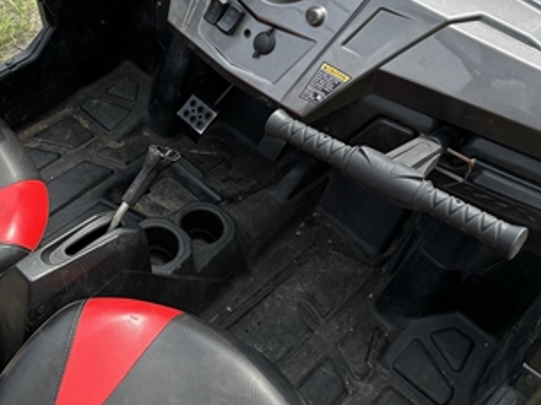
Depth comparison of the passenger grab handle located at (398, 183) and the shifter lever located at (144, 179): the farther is the shifter lever.
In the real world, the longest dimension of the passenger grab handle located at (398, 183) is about 33.6 cm.
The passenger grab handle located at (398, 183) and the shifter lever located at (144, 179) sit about 41.3 cm from each other.
